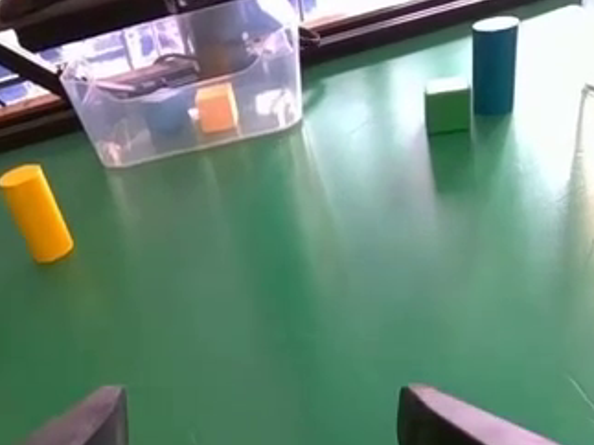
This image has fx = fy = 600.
Someone behind the camera has a finger on the yellow block seen at <24, 186>. Should I tell them to slide it left or right to reach the small green block seen at <449, 91>? Answer: Right.
Suppose the yellow block seen at <24, 186> is to be moved into the small green block seen at <449, 91>'s column of the photo. Is the needed shift toward the right? Answer: Yes.
When a scanner sweeps this picture from top to bottom, does it reach the yellow block seen at <24, 186> later than the small green block seen at <449, 91>? Answer: Yes.
